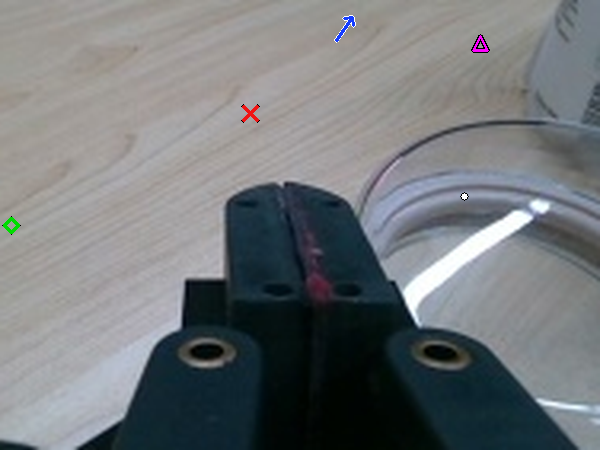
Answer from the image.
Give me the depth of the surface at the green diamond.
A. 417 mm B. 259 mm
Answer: B
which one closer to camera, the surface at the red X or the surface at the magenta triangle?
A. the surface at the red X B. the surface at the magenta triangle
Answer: A
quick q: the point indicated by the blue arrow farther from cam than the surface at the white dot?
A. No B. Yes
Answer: B
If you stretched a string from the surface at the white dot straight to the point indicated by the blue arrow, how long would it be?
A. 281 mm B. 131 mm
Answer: A
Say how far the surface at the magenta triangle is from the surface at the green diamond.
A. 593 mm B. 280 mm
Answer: B
